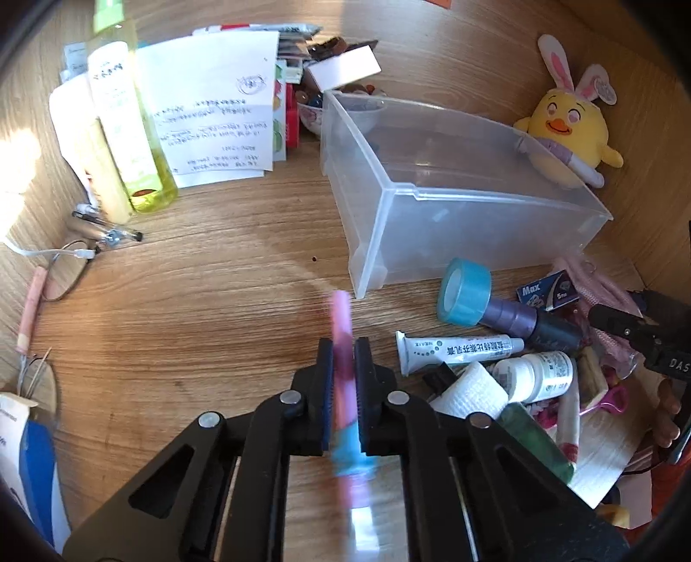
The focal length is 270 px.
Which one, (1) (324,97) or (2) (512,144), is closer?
(1) (324,97)

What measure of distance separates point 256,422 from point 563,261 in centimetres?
28.5

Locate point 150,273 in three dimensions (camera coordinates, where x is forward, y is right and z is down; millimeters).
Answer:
(152, -138, -4)

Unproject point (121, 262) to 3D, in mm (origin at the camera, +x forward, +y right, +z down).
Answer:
(153, -176, -14)

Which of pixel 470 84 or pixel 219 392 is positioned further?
pixel 470 84

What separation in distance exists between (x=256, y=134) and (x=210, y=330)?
160mm

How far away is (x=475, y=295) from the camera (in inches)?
5.04

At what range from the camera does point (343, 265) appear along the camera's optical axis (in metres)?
0.175

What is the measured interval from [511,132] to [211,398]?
0.379 metres

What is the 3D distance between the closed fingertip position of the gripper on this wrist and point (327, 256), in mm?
70

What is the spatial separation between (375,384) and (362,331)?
0.061 metres

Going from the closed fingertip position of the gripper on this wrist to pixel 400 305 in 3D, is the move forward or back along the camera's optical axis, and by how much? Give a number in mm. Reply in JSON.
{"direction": "forward", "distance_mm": 29}

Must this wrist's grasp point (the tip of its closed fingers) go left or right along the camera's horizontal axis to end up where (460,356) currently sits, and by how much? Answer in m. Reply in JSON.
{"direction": "right", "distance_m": 0.061}

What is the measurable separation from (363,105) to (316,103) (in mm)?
55

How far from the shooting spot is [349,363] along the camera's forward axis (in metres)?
0.120

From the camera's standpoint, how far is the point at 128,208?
175mm

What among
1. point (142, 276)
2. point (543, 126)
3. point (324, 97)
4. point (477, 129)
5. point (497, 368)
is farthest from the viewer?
point (543, 126)

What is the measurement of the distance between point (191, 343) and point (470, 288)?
6.13 inches

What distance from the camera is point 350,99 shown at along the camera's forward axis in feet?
0.645

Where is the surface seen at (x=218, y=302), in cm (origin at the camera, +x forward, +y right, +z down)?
(14.7, -7.7, 1.3)

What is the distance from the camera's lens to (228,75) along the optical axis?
135mm

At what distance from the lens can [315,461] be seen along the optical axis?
10.2cm

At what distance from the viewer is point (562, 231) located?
0.517 ft

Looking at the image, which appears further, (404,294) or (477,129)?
(477,129)

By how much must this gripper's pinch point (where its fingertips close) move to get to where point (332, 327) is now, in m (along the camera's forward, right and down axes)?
(0.007, -0.006, -0.010)

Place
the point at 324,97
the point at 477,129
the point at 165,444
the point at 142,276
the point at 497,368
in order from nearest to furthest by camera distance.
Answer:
the point at 165,444
the point at 497,368
the point at 142,276
the point at 324,97
the point at 477,129

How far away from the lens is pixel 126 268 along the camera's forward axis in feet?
0.495
